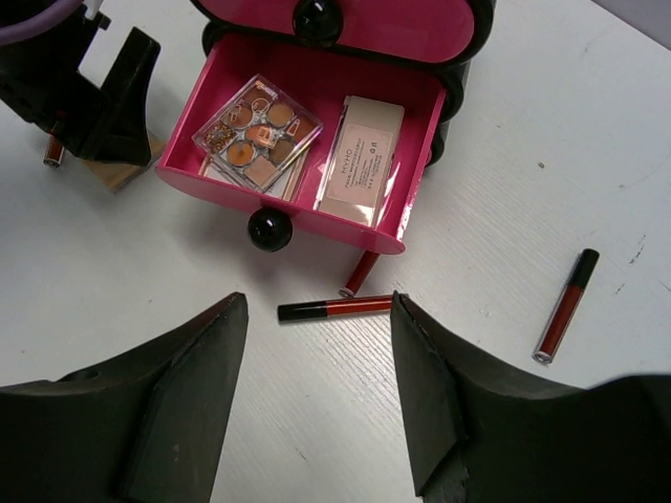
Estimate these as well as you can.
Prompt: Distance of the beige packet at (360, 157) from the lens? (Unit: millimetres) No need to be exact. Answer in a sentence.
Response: From the viewpoint of this photo, the beige packet at (360, 157) is 295 mm away.

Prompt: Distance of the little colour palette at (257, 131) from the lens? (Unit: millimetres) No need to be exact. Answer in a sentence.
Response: From the viewpoint of this photo, the little colour palette at (257, 131) is 296 mm away.

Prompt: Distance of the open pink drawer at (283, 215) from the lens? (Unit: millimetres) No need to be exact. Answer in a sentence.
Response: From the viewpoint of this photo, the open pink drawer at (283, 215) is 269 mm away.

